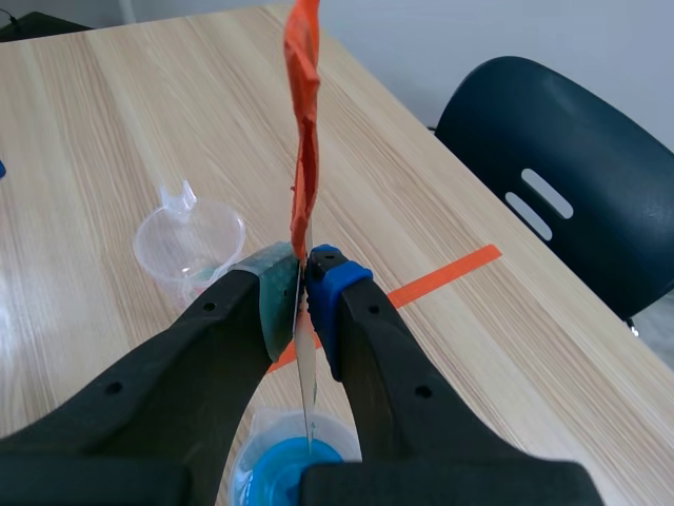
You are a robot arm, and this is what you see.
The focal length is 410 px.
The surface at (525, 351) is 0.0 cm above the table.
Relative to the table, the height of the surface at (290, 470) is 2.2 cm.
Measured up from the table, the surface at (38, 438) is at 32.7 cm.
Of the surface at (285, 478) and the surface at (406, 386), the surface at (406, 386) is higher.
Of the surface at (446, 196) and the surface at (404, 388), the surface at (404, 388) is higher.
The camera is 38.9 cm above the table.
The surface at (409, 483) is 34.0 cm above the table.
